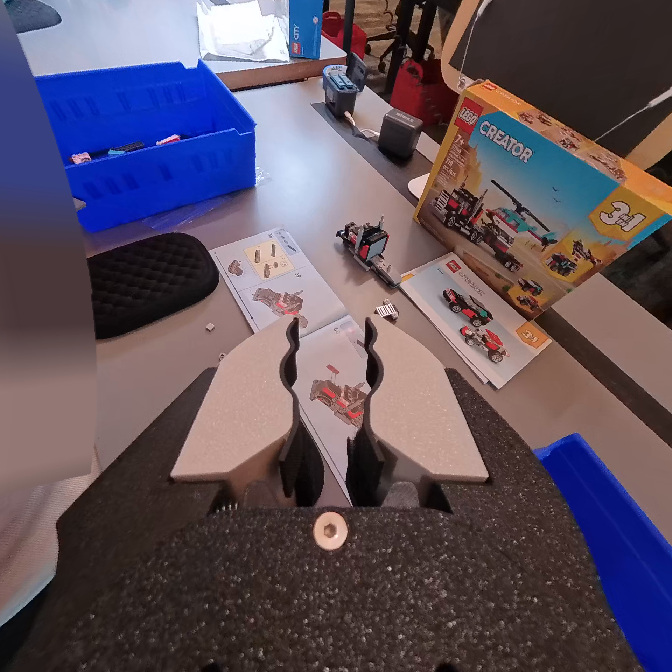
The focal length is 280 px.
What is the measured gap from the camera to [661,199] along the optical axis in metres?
0.269

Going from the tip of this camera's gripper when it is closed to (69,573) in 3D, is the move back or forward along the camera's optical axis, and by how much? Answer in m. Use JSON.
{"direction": "back", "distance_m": 0.097}

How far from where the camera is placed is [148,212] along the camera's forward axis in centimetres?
43.5

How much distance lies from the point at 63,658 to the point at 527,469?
8.6cm

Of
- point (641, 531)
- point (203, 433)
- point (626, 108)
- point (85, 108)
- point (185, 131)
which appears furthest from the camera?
point (185, 131)

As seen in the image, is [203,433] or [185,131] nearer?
[203,433]

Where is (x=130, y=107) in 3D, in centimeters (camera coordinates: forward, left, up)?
(47.4, 34.7, 38.4)

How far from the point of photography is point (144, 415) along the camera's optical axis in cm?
30.7

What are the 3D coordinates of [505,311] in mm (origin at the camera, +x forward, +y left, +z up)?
(428, -257, 37)

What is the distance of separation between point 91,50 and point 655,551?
1159 millimetres

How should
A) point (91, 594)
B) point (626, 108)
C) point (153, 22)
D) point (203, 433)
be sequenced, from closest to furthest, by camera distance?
point (91, 594)
point (203, 433)
point (626, 108)
point (153, 22)

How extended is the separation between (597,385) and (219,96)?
73.2cm

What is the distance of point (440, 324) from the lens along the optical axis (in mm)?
405

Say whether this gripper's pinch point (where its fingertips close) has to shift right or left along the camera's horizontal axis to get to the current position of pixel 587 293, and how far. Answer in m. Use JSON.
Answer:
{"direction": "right", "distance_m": 0.420}

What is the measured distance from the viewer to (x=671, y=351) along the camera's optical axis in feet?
1.409

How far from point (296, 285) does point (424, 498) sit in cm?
37.0

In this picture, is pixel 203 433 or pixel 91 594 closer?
pixel 91 594

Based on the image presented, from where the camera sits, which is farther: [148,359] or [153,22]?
[153,22]

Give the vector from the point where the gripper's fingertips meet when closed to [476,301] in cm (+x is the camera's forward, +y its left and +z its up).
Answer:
(28.7, -21.7, 4.4)

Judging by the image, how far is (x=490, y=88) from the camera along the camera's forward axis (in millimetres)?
347

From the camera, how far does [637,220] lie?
278 millimetres

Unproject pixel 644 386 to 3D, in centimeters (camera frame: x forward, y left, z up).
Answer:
(39.5, -43.3, -7.0)

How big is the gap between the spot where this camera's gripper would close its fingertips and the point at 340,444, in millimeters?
214

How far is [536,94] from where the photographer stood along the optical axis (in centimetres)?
37.0

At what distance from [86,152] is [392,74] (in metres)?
2.431

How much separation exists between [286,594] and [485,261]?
482 millimetres

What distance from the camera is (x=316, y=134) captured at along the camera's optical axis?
0.603 metres
